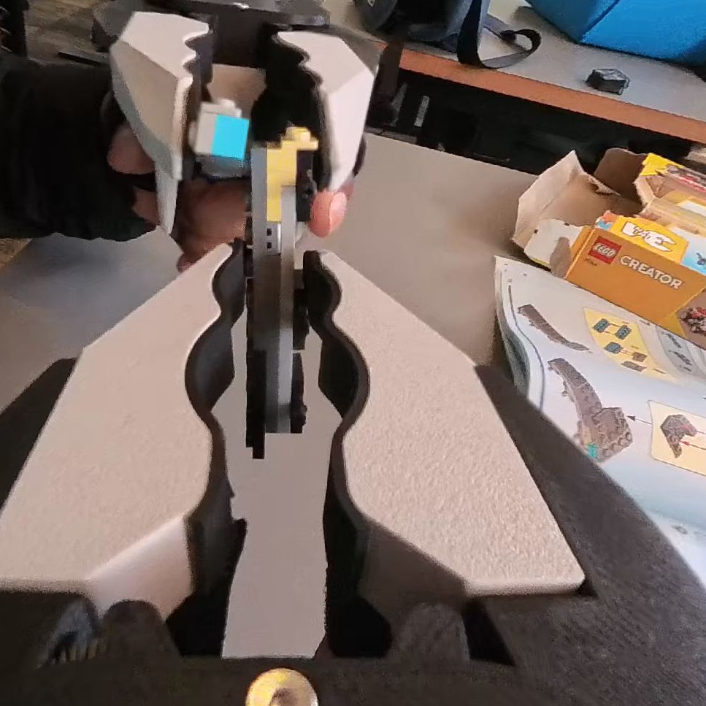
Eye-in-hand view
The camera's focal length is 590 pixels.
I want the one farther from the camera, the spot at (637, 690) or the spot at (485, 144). spot at (485, 144)
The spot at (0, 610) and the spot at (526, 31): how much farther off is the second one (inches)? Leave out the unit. 39.9
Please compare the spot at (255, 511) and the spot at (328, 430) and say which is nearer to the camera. spot at (255, 511)
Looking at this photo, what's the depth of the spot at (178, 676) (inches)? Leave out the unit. 2.1
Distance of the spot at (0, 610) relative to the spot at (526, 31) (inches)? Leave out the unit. 48.7
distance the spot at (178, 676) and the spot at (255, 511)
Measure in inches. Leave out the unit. 7.5
